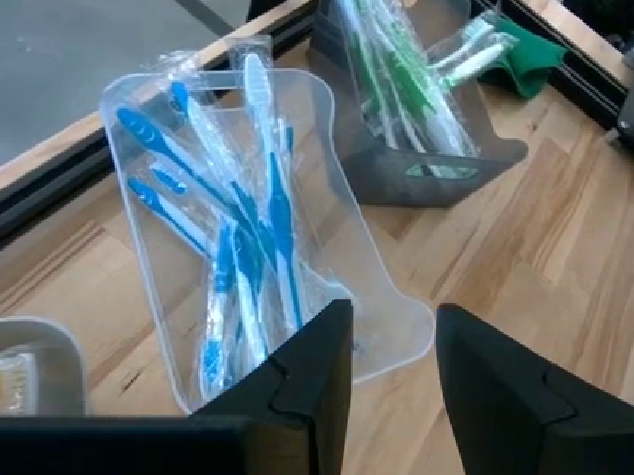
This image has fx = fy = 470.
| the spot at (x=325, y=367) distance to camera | 72 millimetres. |
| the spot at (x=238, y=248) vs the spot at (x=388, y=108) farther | The spot at (x=388, y=108). |
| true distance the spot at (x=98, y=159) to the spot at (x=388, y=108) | 214 millimetres. |
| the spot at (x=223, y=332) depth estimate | 249 millimetres. |
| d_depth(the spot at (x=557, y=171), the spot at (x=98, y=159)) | 163 millimetres. |
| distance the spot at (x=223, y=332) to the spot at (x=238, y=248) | 53 millimetres. |
